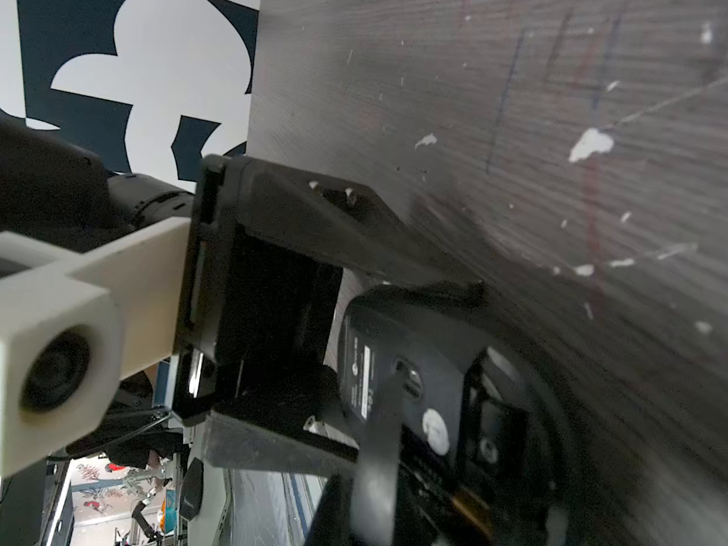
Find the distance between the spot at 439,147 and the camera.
The spot at 439,147 sits 15.4 cm from the camera.
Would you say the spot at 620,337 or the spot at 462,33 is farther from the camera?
Out of the spot at 620,337 and the spot at 462,33, the one further from the camera is the spot at 462,33.
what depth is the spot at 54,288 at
The photo places the spot at 54,288 at a depth of 9.3 cm.
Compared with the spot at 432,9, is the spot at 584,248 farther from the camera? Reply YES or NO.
NO
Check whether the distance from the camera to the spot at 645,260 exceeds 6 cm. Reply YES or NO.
YES
